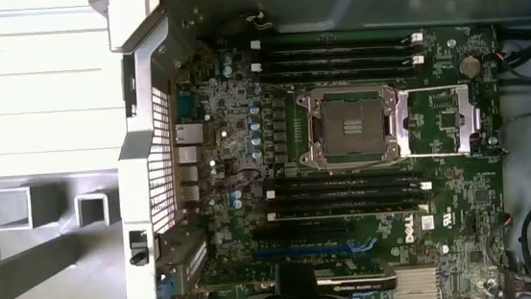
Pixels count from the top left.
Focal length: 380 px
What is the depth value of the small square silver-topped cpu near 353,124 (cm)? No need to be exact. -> around 35 cm
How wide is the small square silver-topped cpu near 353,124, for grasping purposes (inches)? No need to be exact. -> around 2 in
